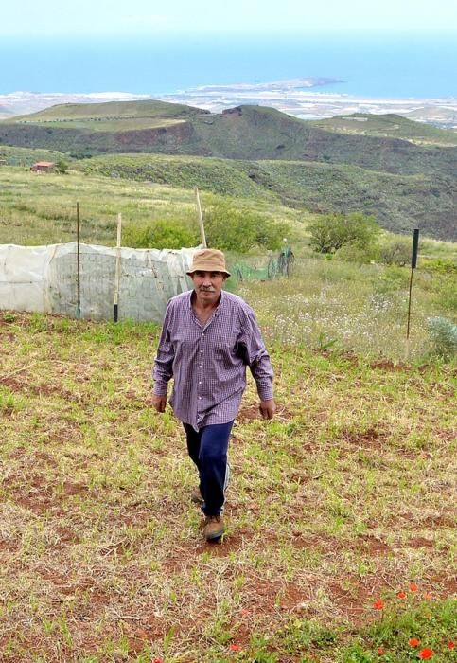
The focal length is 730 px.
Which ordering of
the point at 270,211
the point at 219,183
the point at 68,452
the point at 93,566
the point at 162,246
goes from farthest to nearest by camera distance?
the point at 219,183 > the point at 270,211 > the point at 162,246 > the point at 68,452 > the point at 93,566

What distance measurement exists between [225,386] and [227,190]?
52.8m

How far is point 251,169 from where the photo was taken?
65375 millimetres

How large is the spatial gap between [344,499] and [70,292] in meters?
5.93

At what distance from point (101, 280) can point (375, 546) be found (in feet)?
20.9

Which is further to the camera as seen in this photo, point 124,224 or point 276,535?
point 124,224

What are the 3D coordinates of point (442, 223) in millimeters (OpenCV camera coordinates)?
(16518, -8295, 56562)

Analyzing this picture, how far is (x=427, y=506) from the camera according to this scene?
493 centimetres

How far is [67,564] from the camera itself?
408 cm

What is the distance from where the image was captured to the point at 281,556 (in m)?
4.18

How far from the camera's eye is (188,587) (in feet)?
12.7

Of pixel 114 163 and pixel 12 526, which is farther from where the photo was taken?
pixel 114 163

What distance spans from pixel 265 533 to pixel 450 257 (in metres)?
28.3

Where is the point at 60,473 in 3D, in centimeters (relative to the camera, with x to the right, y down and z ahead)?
(-120, 101, 523)

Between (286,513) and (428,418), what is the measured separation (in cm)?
236

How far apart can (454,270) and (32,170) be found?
32.6 metres

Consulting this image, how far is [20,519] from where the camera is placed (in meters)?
4.55

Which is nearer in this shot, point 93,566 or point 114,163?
point 93,566

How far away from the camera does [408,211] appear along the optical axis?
5891 centimetres

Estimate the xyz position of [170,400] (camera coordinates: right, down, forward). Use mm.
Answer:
(-337, 400, 4270)

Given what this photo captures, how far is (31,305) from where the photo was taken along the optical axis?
32.4 ft

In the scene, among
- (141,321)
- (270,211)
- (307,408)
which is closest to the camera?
(307,408)

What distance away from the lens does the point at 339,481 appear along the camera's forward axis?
524 centimetres
